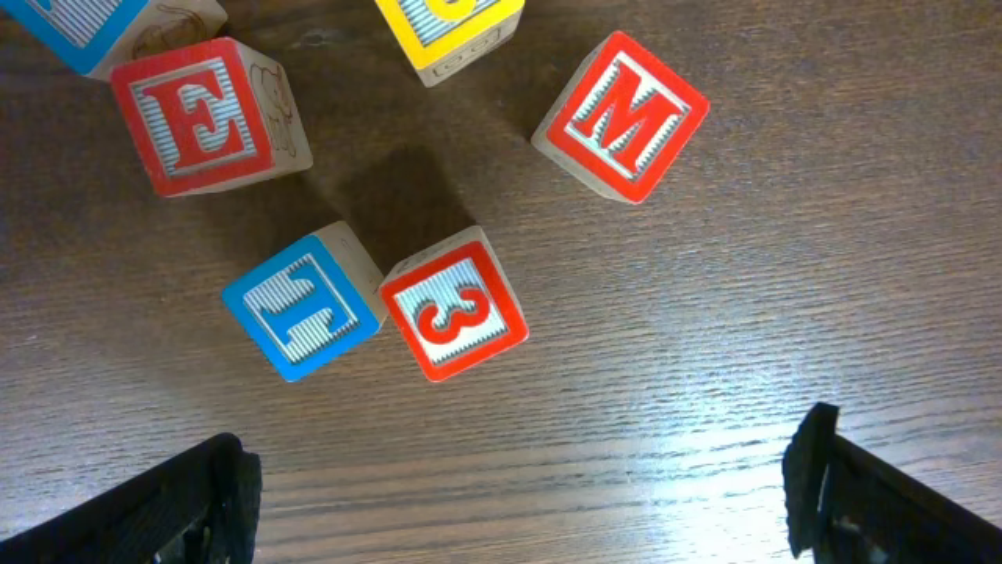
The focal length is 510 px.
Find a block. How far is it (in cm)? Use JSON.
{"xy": [623, 118], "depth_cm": 12.3}
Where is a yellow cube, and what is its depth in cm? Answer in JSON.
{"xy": [446, 30], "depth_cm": 11.7}
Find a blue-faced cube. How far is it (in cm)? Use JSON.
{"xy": [102, 33], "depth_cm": 11.3}
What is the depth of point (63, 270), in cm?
15.4
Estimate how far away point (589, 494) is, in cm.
18.2
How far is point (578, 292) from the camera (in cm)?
16.4
